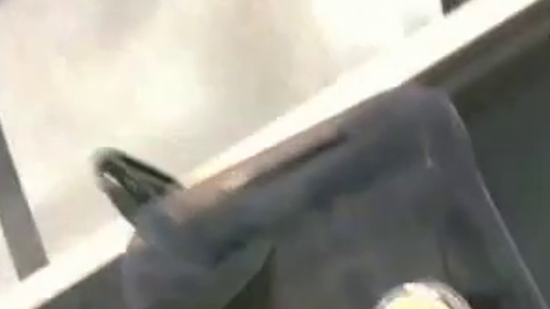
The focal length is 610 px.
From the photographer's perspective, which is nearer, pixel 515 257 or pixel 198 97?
pixel 515 257

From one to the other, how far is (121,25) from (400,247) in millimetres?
1212

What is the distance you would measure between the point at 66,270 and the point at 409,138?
0.615 feet

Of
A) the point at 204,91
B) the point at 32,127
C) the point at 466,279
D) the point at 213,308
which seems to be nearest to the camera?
the point at 213,308

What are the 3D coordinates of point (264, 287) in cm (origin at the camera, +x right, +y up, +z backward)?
(-0.1, -2.1, -9.7)

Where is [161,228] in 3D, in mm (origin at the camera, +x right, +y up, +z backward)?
(-44, -30, -252)

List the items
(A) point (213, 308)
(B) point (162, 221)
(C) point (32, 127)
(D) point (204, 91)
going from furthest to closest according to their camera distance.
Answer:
1. (C) point (32, 127)
2. (D) point (204, 91)
3. (B) point (162, 221)
4. (A) point (213, 308)

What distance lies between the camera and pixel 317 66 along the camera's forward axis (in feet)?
3.90

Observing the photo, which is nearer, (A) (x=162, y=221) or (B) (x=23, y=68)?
(A) (x=162, y=221)

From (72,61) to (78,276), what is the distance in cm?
116.9

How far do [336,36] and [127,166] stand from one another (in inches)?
36.24

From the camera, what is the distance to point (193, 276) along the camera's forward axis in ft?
0.89

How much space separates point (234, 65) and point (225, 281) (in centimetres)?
118.8

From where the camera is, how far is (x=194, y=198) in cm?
25.8

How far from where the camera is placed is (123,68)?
1.35 m

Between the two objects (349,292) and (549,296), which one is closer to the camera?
(549,296)

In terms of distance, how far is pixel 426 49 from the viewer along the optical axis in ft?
0.95

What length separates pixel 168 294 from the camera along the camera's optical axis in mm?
249

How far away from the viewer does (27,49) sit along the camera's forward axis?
1.46m

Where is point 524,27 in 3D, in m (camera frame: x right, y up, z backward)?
(0.118, 0.060, -0.274)

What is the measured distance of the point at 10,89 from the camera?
1448 millimetres

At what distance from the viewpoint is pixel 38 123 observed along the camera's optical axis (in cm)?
139.3

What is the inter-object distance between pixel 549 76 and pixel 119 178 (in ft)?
0.70
